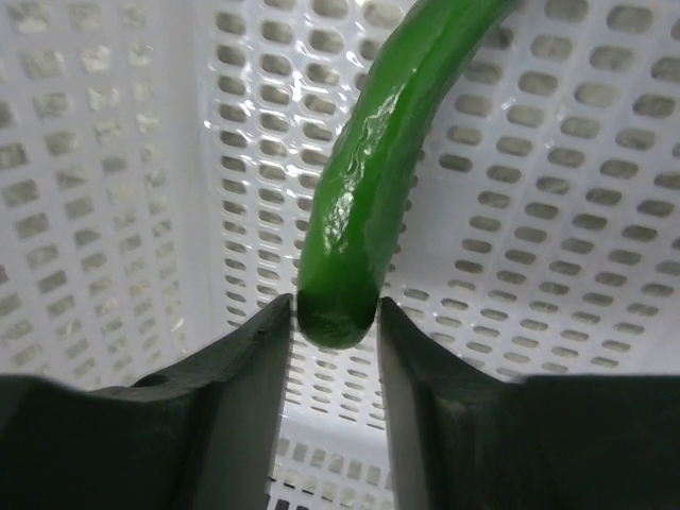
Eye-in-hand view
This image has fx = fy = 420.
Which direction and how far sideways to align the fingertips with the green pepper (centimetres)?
1.0 cm to the right
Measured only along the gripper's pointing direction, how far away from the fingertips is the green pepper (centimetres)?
0.7 cm
